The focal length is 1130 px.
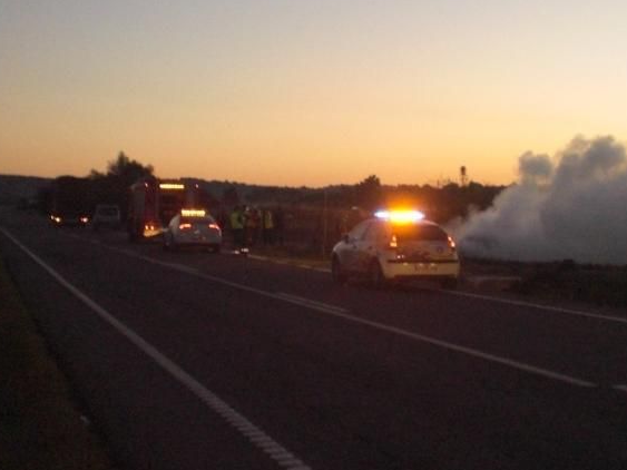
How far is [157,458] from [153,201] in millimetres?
43273

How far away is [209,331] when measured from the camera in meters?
16.9

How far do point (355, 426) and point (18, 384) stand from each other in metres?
4.09

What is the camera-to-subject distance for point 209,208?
186 ft

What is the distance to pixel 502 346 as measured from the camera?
1435 centimetres

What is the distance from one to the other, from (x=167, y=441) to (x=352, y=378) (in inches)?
133

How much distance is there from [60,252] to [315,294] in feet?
73.5

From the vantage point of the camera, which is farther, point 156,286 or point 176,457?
point 156,286

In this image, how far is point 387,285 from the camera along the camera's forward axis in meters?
24.9

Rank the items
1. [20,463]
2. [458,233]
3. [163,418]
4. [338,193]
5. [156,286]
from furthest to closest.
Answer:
[338,193] > [458,233] > [156,286] > [163,418] > [20,463]

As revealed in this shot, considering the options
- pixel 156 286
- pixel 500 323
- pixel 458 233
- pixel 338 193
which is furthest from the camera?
pixel 338 193

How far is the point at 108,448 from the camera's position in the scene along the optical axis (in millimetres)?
9010

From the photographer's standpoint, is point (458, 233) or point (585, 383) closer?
point (585, 383)

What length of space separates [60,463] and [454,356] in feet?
20.8

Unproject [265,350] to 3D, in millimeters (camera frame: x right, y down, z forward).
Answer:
(-612, 1482, 14608)

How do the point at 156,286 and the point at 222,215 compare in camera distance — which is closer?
the point at 156,286

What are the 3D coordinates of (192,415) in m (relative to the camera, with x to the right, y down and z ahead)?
(-1.09, 1.63, 10.27)

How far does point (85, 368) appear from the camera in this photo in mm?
13430

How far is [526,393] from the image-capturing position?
1091 centimetres

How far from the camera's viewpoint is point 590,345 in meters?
14.4

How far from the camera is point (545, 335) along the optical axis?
15517 millimetres

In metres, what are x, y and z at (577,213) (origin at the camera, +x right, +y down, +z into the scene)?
(9.81, -0.80, 41.46)

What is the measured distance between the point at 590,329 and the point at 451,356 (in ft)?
12.0
